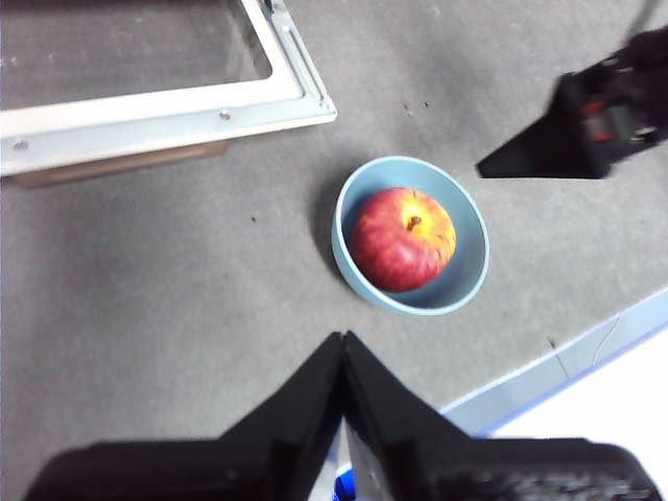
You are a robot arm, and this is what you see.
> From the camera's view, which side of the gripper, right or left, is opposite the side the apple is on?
Left.
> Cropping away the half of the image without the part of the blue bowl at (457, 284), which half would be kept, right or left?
Right.
